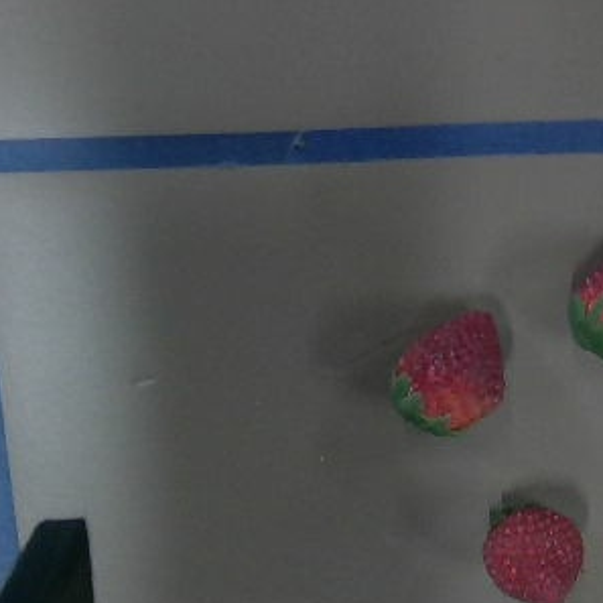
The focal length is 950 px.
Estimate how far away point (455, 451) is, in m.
0.308
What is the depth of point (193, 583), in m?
0.320
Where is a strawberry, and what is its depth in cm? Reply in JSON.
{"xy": [447, 380], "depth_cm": 27.1}
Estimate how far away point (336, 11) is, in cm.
26.6
